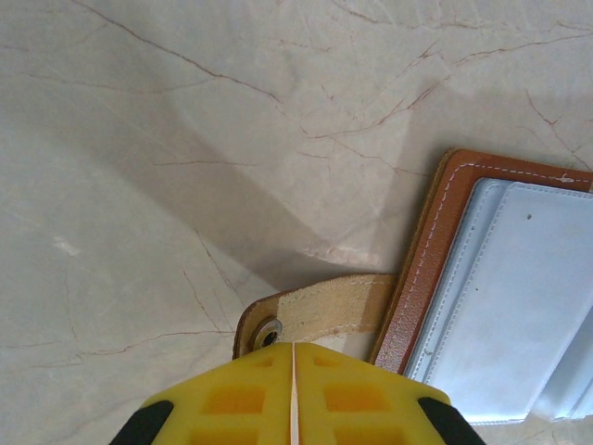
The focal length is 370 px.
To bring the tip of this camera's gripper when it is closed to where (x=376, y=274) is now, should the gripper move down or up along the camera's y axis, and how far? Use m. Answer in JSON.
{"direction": "up", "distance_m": 0.020}

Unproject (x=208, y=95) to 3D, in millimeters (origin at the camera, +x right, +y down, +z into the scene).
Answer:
(-18, -29, 81)

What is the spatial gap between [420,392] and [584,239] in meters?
0.09

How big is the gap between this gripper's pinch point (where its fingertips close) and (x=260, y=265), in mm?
27

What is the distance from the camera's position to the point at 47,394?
0.328ft

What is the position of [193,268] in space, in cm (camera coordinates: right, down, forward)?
(-2.6, 1.2, 9.6)

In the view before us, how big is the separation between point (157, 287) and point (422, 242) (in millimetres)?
75

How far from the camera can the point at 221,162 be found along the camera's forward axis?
0.09 meters

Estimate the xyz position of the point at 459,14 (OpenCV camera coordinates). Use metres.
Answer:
(0.041, -0.051, 0.087)

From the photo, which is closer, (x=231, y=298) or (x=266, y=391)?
(x=266, y=391)

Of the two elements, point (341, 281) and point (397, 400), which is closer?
point (397, 400)

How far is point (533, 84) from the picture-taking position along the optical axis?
0.10 meters

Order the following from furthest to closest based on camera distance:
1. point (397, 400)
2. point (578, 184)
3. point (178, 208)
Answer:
1. point (578, 184)
2. point (178, 208)
3. point (397, 400)

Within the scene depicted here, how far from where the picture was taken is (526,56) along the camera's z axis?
0.316ft

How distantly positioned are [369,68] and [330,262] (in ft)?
0.17

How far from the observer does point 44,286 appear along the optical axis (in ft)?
0.29

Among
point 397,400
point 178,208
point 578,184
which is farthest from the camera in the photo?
point 578,184

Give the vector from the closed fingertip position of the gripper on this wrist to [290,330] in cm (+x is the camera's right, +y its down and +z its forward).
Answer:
(-0.1, -0.4, 1.5)

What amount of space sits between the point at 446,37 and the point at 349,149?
36mm

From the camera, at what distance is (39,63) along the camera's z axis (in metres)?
0.07

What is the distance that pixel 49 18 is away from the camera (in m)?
0.07

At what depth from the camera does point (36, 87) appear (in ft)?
0.24

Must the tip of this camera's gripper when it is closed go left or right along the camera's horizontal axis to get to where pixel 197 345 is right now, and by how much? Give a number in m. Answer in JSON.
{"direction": "left", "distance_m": 0.028}

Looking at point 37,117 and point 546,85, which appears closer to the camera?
point 37,117

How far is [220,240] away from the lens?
3.74 inches

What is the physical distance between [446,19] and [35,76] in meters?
0.09

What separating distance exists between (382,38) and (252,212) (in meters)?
0.05
